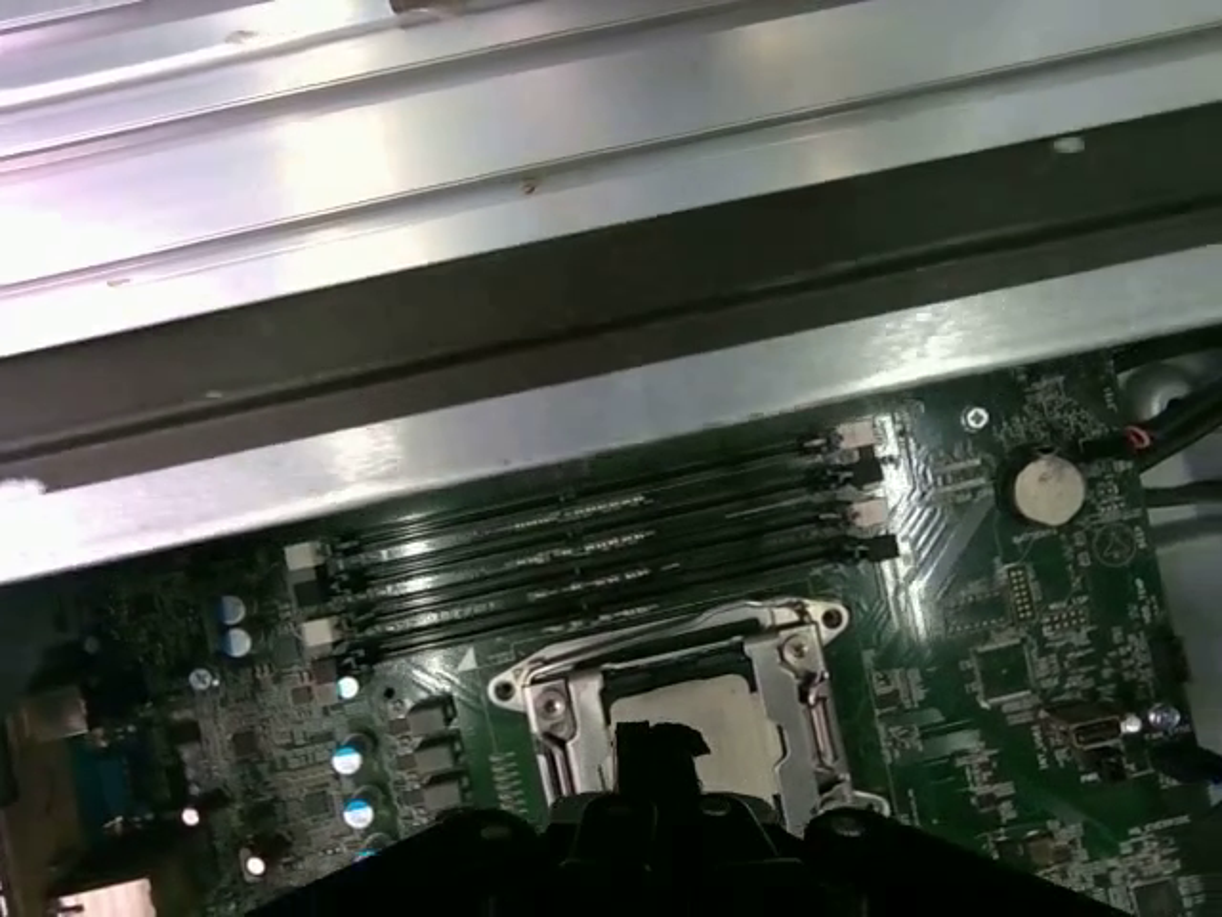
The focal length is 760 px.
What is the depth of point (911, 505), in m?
0.214
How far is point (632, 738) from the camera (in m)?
0.142
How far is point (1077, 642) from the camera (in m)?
0.215
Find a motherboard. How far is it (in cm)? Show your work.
Position in the image: (325, 686)
Opposite edges: (82, 830), (1171, 628)
Size in the image = sqrt((1171 - 82)^2 + (830 - 628)^2) = 1108 px
Real size ≈ 30.6 cm
Distance from the camera = focal length * real size / size in the image = 760 * 30.6 / 1108 = 21.0 cm
